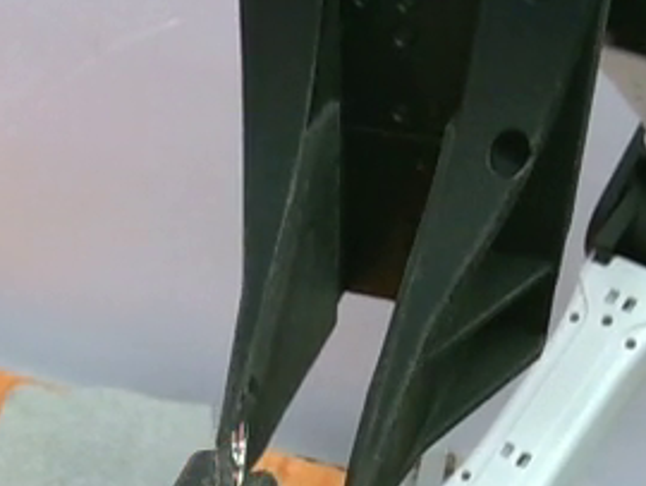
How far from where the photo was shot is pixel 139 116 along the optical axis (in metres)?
0.792

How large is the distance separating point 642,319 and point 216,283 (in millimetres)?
412

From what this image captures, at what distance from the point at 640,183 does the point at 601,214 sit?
2.6 centimetres

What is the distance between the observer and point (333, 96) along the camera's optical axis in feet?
0.706

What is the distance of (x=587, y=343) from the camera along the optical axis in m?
0.525

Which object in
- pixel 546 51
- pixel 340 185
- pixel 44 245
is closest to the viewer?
pixel 546 51

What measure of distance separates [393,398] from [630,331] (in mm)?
367

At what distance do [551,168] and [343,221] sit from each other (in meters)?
0.053

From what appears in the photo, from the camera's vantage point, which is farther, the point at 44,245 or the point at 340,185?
the point at 44,245

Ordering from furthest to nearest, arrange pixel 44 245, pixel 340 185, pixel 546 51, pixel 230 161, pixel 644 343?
pixel 44 245 > pixel 230 161 > pixel 644 343 > pixel 340 185 > pixel 546 51

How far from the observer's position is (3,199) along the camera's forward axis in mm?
846

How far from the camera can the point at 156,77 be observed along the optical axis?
2.555 ft

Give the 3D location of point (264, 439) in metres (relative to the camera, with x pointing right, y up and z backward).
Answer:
(-0.013, -0.044, -0.206)

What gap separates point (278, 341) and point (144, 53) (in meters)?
0.611

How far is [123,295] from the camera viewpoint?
857 mm

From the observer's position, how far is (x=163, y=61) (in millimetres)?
772

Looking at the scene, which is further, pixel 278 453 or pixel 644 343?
pixel 278 453

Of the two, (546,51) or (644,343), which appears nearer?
(546,51)

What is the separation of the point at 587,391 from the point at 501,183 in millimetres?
351

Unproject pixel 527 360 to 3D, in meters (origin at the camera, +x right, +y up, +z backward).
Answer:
(0.050, -0.029, -0.232)

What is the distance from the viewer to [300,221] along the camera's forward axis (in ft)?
0.678

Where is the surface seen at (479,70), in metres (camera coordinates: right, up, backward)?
(0.031, 0.034, -0.195)

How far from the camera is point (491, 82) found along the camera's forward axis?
7.67 inches
